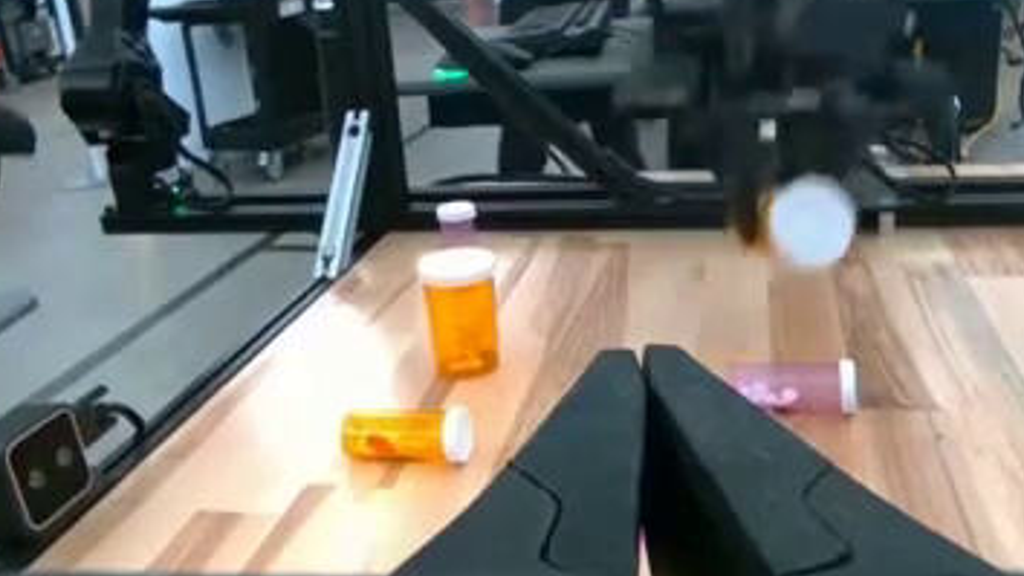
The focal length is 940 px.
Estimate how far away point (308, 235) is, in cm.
87.8
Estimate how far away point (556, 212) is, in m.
0.818
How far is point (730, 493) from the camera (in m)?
0.070
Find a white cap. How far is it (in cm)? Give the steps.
Location: (811, 221)
Endpoints: (811, 175), (811, 267)
Apparent span = 267 − 175 = 92 px
Physical span ≈ 5.0 cm
Depth = focal length × physical span ÷ apparent span = 940 × 5.0 ÷ 92 = 51.1 cm
